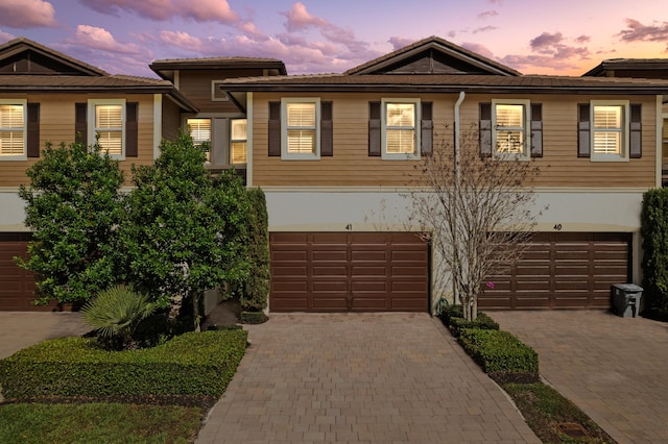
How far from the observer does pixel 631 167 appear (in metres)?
13.8

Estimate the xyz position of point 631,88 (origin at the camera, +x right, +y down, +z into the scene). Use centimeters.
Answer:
(966, -435, 1350)

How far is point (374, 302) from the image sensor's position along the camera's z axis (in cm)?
1377

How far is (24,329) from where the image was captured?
12.1 metres

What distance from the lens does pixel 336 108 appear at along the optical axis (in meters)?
13.7

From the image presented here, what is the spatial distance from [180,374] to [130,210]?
4.19 metres

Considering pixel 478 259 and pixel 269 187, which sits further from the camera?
pixel 269 187

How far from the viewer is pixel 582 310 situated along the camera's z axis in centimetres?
1407

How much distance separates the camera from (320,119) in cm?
1370

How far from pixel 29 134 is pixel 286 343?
37.4ft

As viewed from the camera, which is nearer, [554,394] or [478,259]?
[554,394]

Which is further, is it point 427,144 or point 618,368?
point 427,144

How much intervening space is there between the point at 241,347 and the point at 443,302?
703cm

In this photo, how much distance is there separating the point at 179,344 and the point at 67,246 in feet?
10.5

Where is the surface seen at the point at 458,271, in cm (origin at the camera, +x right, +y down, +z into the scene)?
(371, 147, 1238)

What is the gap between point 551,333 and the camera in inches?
464

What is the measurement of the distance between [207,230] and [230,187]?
131 cm

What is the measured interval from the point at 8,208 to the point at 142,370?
10338 mm

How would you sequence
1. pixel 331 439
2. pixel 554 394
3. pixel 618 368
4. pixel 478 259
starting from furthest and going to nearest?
pixel 478 259, pixel 618 368, pixel 554 394, pixel 331 439

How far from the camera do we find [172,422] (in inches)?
264

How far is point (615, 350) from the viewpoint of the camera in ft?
33.9

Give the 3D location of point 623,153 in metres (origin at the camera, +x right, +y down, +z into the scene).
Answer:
(9.63, -2.27, 13.85)

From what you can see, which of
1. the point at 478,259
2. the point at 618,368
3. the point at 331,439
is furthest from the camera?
the point at 478,259
